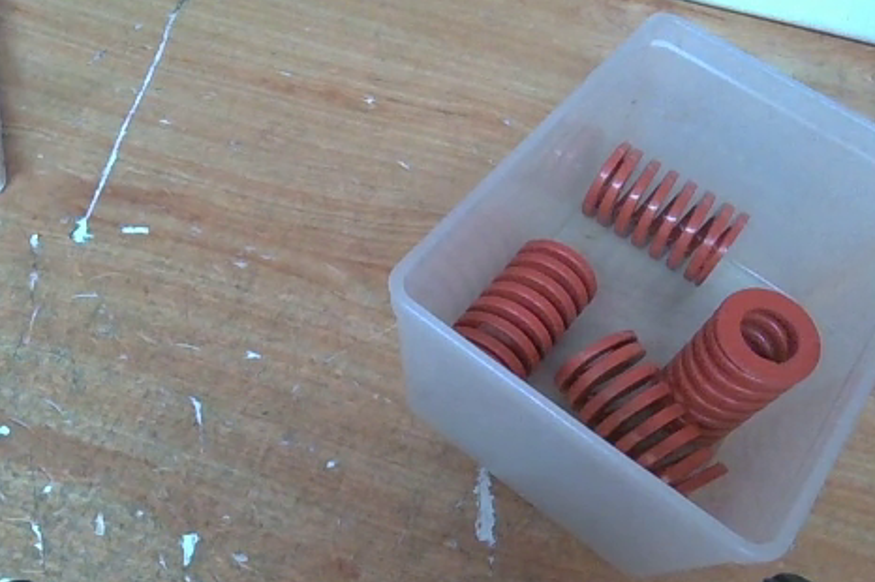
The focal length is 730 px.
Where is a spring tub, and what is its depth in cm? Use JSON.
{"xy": [678, 290], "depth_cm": 26.7}
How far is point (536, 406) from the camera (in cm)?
16.7
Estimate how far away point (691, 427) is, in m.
0.212
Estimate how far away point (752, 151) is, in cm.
24.1
